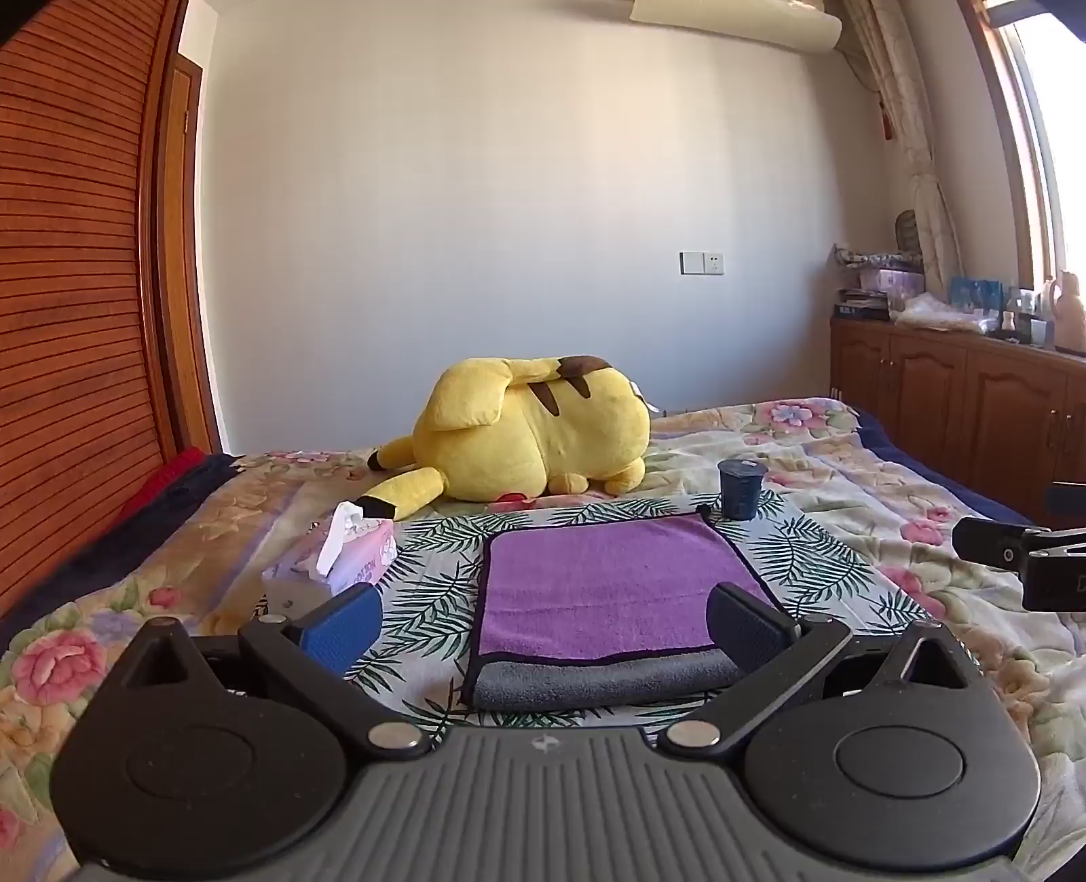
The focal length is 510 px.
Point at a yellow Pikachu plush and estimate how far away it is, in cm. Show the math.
Pixel: (535, 433)
Opposite edges: (501, 358), (516, 496)
Apparent span = √((516 - 501)² + (496 - 358)²) = 139 px
Physical span ≈ 21.9 cm
Depth = focal length · physical span / apparent span = 510 · 21.9 / 139 = 80.4 cm
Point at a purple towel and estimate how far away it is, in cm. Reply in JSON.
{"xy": [615, 585], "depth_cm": 49.4}
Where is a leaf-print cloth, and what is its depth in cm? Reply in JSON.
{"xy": [435, 598], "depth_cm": 49.9}
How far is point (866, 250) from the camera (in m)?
1.688
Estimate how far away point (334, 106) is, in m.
1.380
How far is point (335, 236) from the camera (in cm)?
155.3
